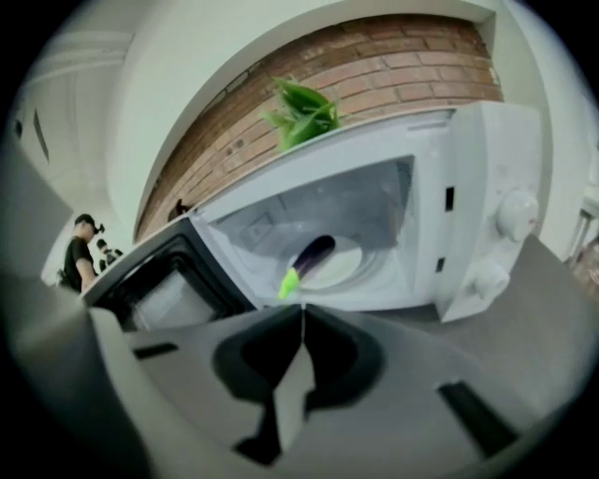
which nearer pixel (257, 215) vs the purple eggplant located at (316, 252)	The purple eggplant located at (316, 252).
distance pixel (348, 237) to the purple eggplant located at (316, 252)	12.3 cm.
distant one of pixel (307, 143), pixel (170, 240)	Pixel (170, 240).
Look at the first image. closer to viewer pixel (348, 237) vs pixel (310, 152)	Pixel (310, 152).
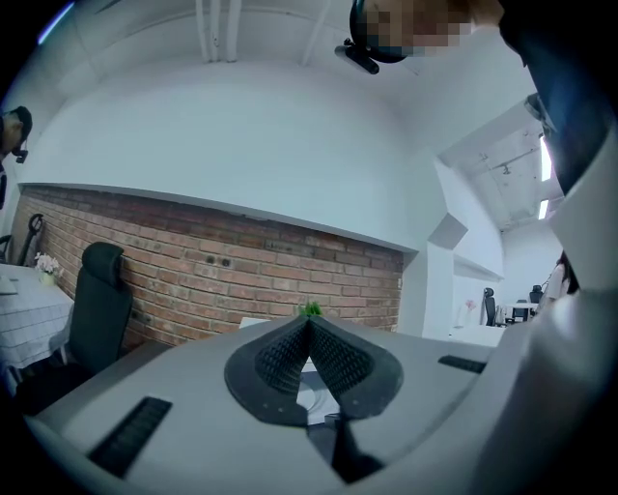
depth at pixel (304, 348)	9.6 cm.
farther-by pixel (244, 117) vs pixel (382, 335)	52.5 cm.
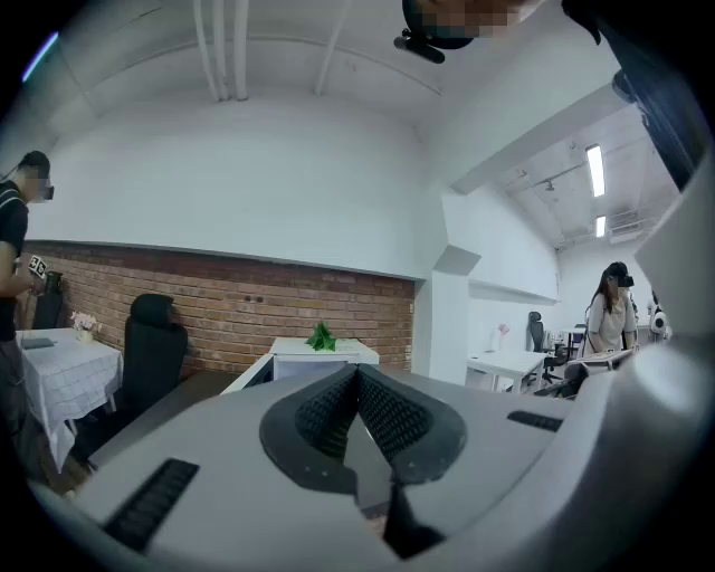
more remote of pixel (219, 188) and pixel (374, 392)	Pixel (219, 188).
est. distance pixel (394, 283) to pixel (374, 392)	117.1 cm.
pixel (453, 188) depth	114.7 cm.
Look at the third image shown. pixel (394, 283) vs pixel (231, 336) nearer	Pixel (231, 336).
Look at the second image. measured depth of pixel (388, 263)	87.7 cm.
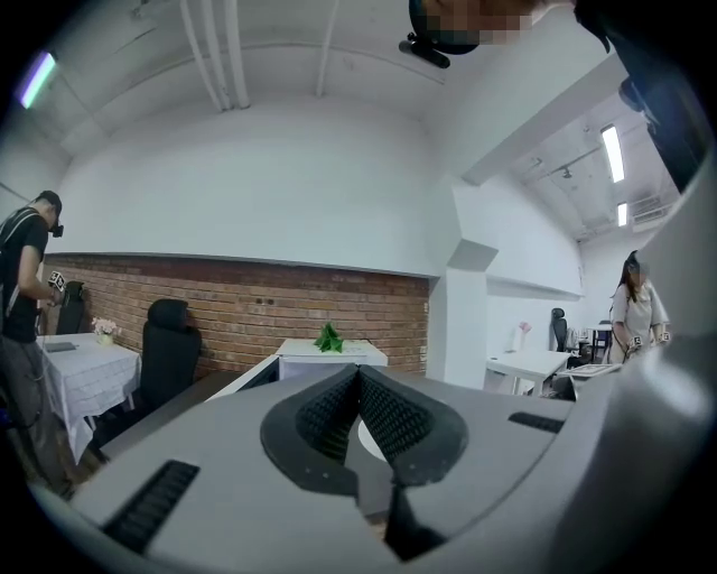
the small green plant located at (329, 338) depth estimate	68.3 cm.
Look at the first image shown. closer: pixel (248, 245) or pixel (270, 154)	Pixel (248, 245).
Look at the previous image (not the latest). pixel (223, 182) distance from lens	75.8 cm.
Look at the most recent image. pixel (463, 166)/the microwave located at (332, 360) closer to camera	The microwave located at (332, 360).
